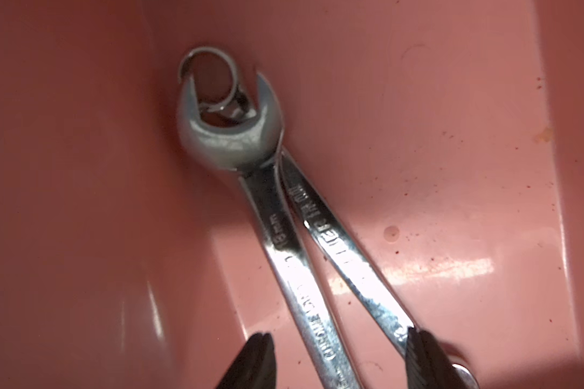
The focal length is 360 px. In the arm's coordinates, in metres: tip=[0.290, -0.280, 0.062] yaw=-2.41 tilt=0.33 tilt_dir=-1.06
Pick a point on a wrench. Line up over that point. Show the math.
Wrench: pixel (239, 148)
Spot straight below the gripper: (335, 266)
Gap right in the picture: about -0.034 m
Gap up in the picture: about 0.044 m
Picture right, in the arm's axes = (cos(yaw), sin(yaw)) = (cos(-2.41), sin(-2.41)) = (-0.744, -0.668)
Picture up, in the arm's axes = (-sin(yaw), cos(yaw)) = (0.668, -0.744)
Move = gap right * picture right + gap up * picture up = -0.034 * (-0.744, -0.668) + 0.044 * (0.668, -0.744) = (0.055, -0.010) m
Goal = tip + move = (0.290, -0.280) + (0.055, -0.010) = (0.345, -0.290) m
Length of the move = sqrt(0.055^2 + (-0.010)^2) = 0.056 m
Lined up before moving (within 0.02 m)? 0.056 >= 0.02, so no
